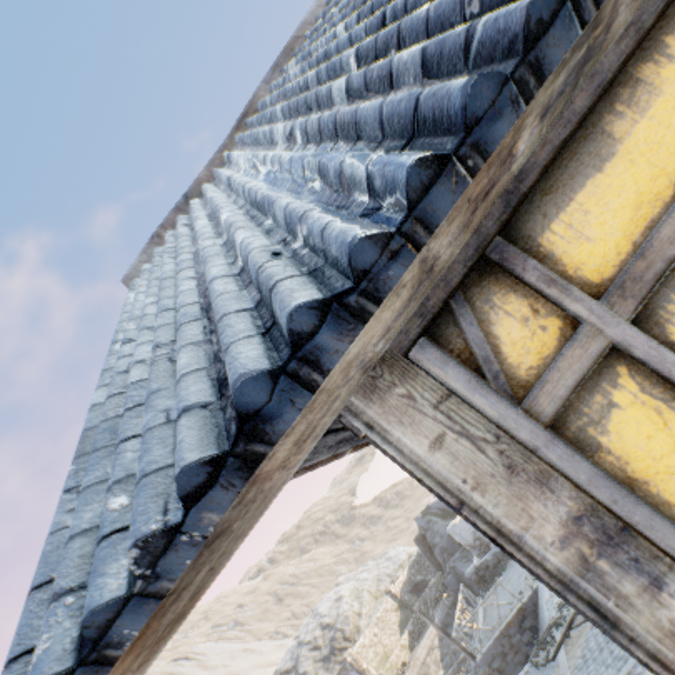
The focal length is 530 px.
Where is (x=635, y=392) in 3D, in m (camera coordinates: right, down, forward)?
(0.85, 0.16, 1.44)

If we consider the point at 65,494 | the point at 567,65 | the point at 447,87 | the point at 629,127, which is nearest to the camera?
the point at 447,87

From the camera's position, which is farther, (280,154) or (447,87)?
(280,154)

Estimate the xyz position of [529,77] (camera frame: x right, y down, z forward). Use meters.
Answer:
(0.39, -0.52, 1.04)

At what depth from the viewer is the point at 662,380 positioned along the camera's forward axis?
1.42m

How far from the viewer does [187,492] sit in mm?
1083

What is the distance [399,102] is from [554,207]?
59cm

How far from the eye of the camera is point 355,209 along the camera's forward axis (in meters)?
1.33

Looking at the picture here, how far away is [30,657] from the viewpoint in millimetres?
1368

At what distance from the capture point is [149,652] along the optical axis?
1.48 m

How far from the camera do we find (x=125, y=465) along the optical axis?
1641mm

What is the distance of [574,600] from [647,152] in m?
1.31

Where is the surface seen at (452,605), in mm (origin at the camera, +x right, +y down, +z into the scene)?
(7545, 17397, 33910)

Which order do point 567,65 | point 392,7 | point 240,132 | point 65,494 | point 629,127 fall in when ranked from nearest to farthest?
point 567,65, point 629,127, point 65,494, point 392,7, point 240,132

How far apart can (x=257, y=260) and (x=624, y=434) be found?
1.17 m

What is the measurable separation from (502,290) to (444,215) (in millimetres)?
570

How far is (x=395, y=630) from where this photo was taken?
3477cm

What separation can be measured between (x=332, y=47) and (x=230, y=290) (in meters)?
1.94

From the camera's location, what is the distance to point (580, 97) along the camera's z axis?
1519 millimetres

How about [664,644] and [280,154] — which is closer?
[664,644]

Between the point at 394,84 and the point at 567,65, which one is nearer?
the point at 567,65

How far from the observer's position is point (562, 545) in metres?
1.46

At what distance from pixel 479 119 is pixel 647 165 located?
2.59 feet
